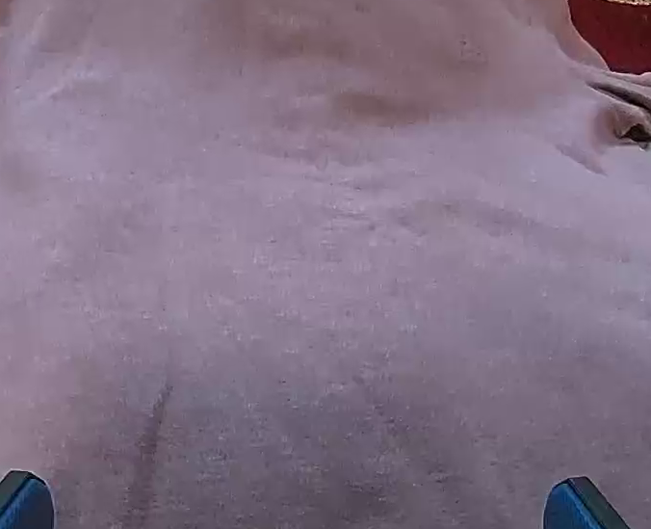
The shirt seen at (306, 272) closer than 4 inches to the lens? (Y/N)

N.

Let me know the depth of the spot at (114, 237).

Roughly 7.4 inches.

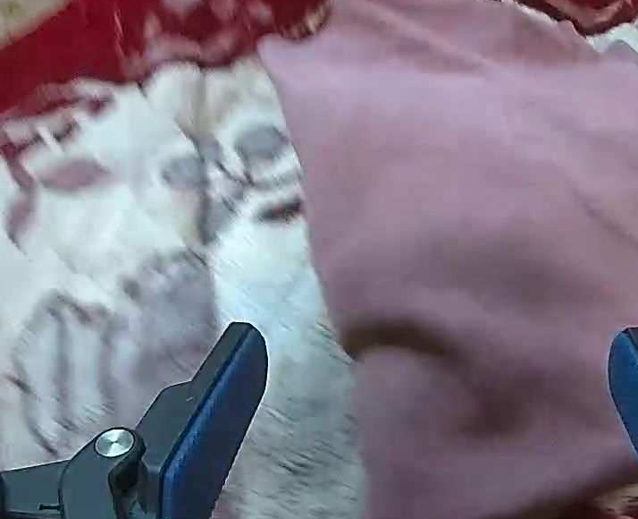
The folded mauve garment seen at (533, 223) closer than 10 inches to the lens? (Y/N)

Y.

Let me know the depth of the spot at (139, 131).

Roughly 11.0 inches.

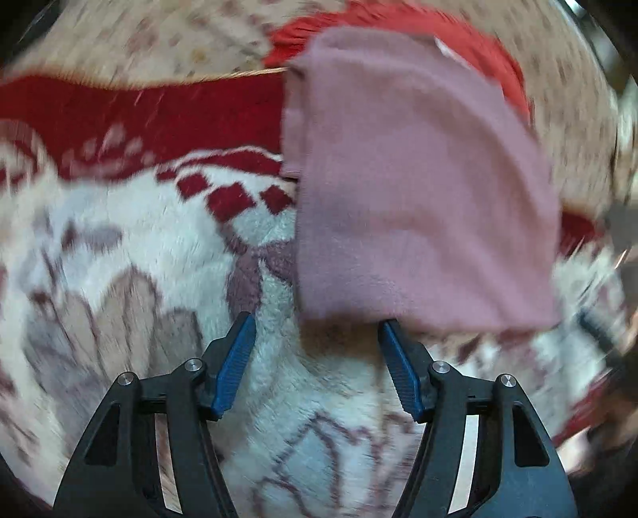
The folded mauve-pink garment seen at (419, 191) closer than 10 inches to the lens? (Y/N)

Y.

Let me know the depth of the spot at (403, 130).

Roughly 5.7 inches.

